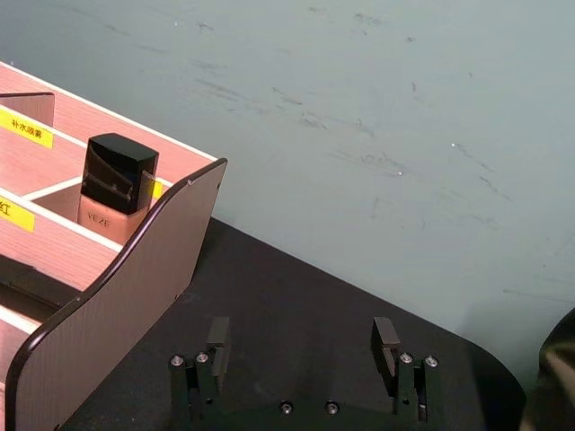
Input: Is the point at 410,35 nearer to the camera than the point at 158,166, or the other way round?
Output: The point at 158,166
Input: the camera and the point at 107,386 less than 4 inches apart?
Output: No
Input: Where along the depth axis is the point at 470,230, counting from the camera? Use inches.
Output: Roughly 16.3 inches
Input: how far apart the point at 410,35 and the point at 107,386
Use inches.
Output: Roughly 16.2 inches
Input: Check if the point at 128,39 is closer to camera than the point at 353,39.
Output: No
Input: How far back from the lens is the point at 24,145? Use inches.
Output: Roughly 10.4 inches
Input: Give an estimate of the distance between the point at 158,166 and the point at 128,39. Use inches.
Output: Roughly 9.6 inches
